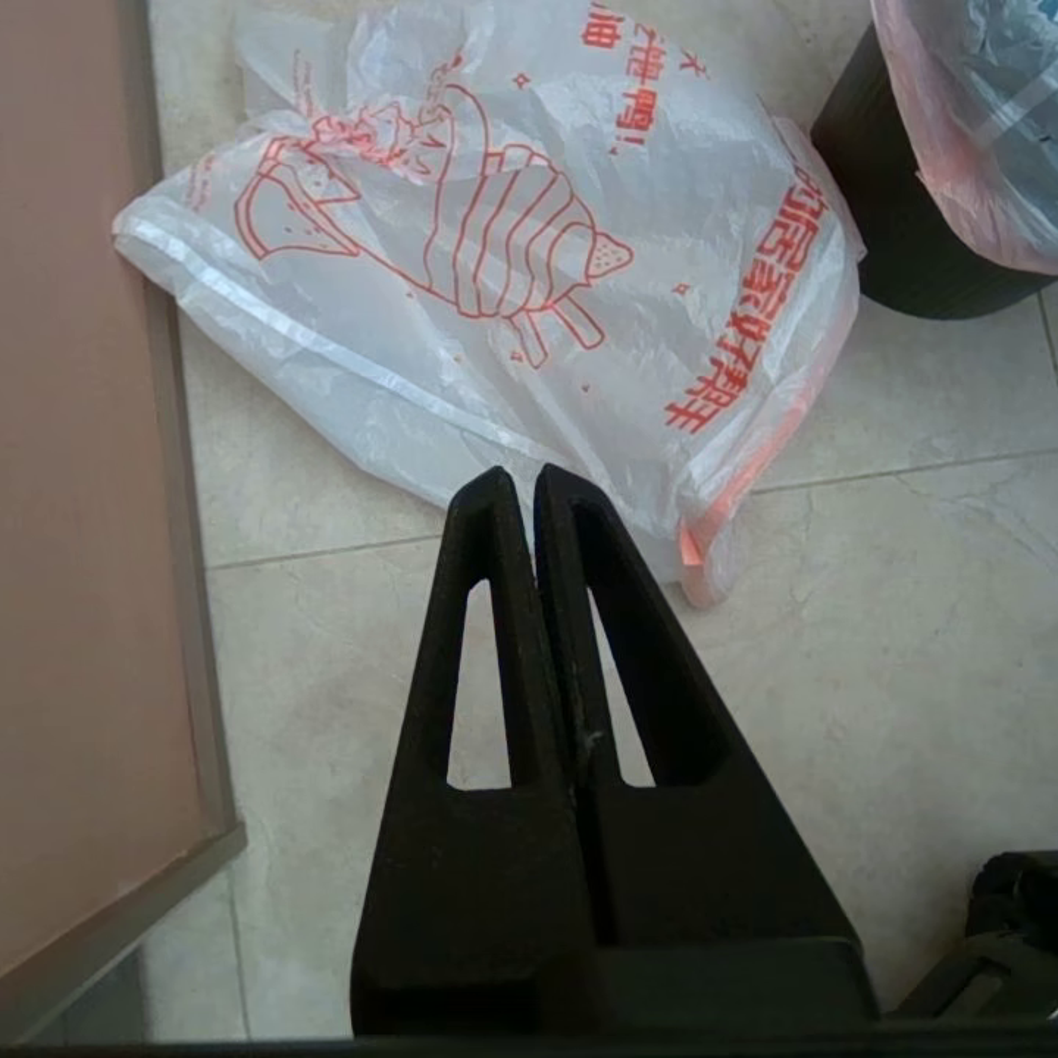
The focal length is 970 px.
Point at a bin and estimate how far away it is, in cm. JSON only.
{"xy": [904, 243], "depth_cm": 59.4}
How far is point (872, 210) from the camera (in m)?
0.60
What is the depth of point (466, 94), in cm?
57.3
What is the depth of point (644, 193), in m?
0.57
